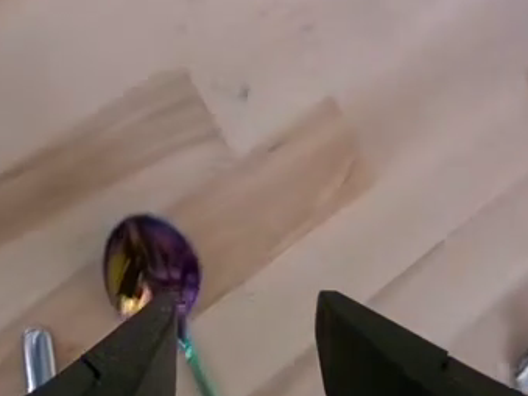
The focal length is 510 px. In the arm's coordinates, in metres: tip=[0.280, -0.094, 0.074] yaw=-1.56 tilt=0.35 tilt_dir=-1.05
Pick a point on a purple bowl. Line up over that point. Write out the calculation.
Purple bowl: at (151, 264)
Where the gripper would land: (171, 246)
Gap right in the image ≈ -0.007 m
Gap up in the image ≈ -0.006 m
Image right, in the arm's axes = (cos(yaw), sin(yaw)) = (cos(-1.56), sin(-1.56)) = (0.011, -1.000)
Image up, in the arm's axes = (-sin(yaw), cos(yaw)) = (1.000, 0.011)
Move = gap right × image right + gap up × image up = -0.007 × (0.011, -1.000) + (-0.006) × (1.000, 0.011) = (-0.006, 0.007) m
New position = tip + move = (0.280, -0.094) + (-0.006, 0.007) = (0.274, -0.087) m
Length of the move = √((-0.006)² + 0.007²) = 0.009 m
Lined up before moving (within 0.02 m)? 0.009 < 0.02, so yes
